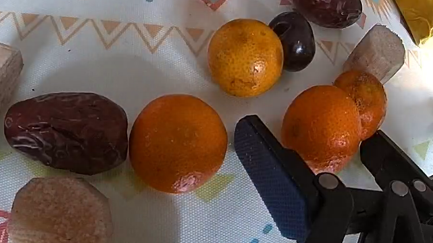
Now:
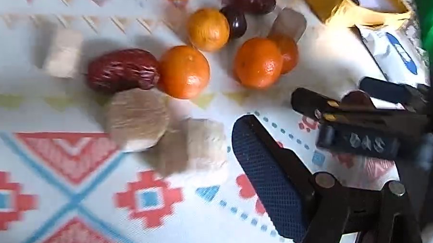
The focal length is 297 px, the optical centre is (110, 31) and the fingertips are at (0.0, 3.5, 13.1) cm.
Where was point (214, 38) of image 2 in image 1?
[250, 78]
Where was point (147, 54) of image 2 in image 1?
[111, 108]
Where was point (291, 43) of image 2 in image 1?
[377, 92]
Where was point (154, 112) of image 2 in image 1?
[81, 231]
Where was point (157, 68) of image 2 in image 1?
[124, 135]
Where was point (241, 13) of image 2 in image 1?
[307, 27]
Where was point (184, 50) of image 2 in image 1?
[180, 112]
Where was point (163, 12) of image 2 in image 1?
[181, 12]
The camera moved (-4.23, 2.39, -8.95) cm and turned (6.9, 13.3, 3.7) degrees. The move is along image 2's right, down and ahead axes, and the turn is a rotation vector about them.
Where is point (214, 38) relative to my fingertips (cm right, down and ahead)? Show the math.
Same point in image 1: (250, 78)
Lens distortion: noticeable, but triangulation still works here
Without the rotation = (250, 78) rotated by (-6.9, -13.3, -3.7) degrees = (179, 104)
Parallax in y = 104 − 38 = 66 px
Pixels from centre = 104 − 31 = 73 px
Depth = (focal length × move down − pixels from centre × move ahead) ÷ parallax = (297 × 2.39 − 73 × (-8.95)) ÷ 66 = (709.83 − (-653.35)) ÷ 66 = 1363.18 ÷ 66 = 20.7 cm
Right of the camera ≈ 7.5 cm
Down from the camera ≈ 0.5 cm
From the fingertips = (right, down, depth) − fingertips = (7.5, 0.5, 20.7) − (0.0, 3.5, 13.1) = (7.5, -3.0, 7.6) cm
Between the fingers? no
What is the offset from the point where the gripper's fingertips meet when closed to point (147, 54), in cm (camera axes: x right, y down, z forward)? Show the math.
Same point in image 1: (111, 108)
Lens distortion: small
Without the rotation = (111, 108) rotated by (-6.9, -13.3, -3.7) degrees = (46, 152)
Parallax in x = 46 − 147 = -101 px
Pixels from centre = 46 − 110 = -64 px
Depth = (focal length × move right − pixels from centre × move ahead) ÷ parallax = (297 × (-4.23) − (-64) × (-8.95)) ÷ (-101) = (-1256.31 − 572.8) ÷ (-101) = -1829.11 ÷ (-101) = 18.1 cm
Right of the camera = (x − centre x) × depth ÷ focal length = (147 − 110) × 18.1 ÷ 297 = 2.3 cm
Down from the camera = (y − centre y) × depth ÷ focal length = (54 − 31) × 18.1 ÷ 297 = 1.4 cm
From the fingertips = (right, down, depth) − fingertips = (2.3, 1.4, 18.1) − (0.0, 3.5, 13.1) = (2.3, -2.1, 5.0) cm
Between the fingers? no
